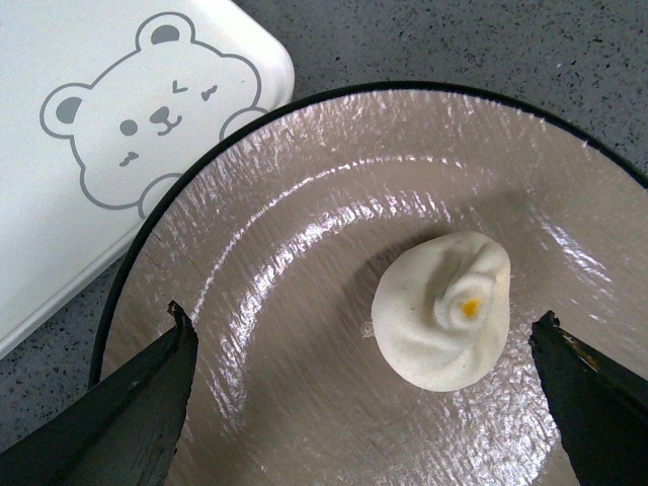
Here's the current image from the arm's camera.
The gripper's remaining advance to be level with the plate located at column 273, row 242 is 7 cm.
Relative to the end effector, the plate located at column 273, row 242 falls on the left.
